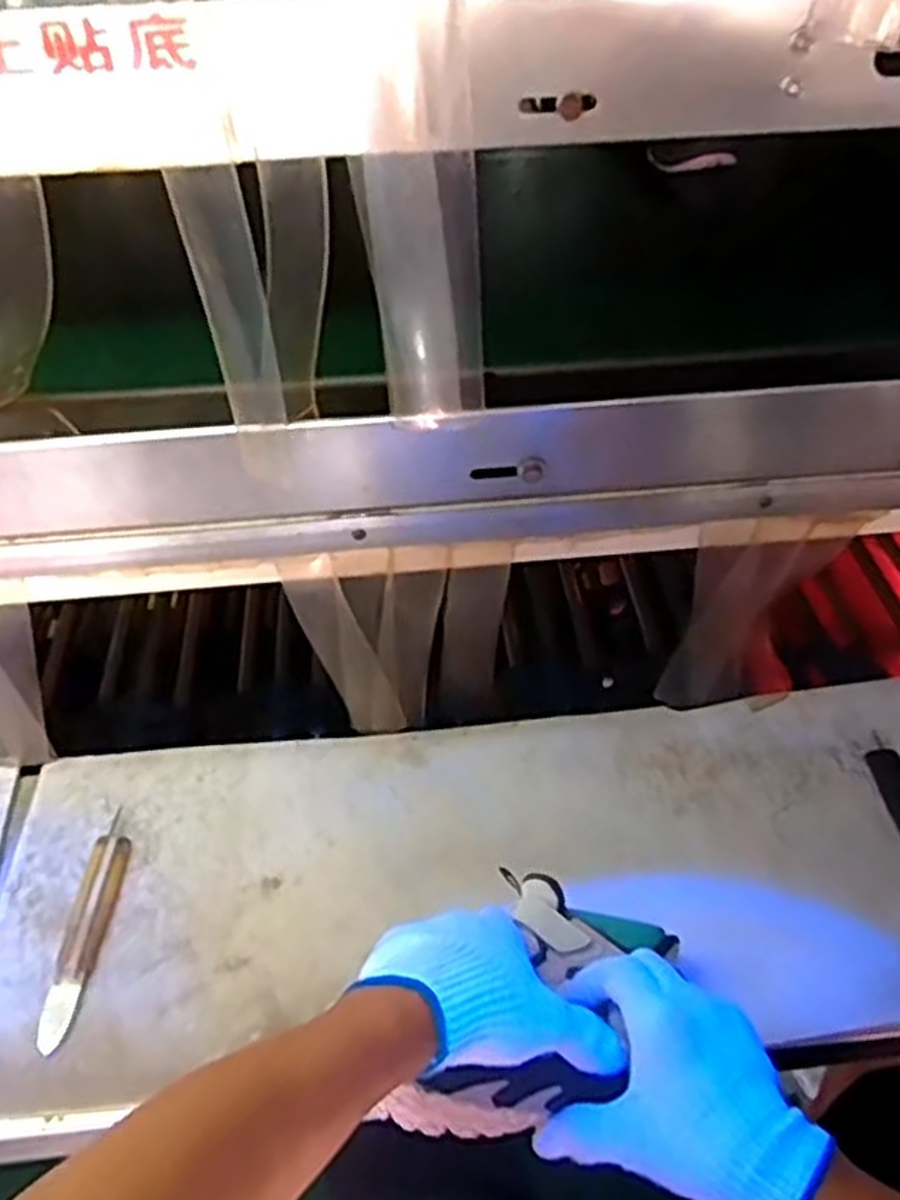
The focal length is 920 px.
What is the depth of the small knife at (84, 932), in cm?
70.8
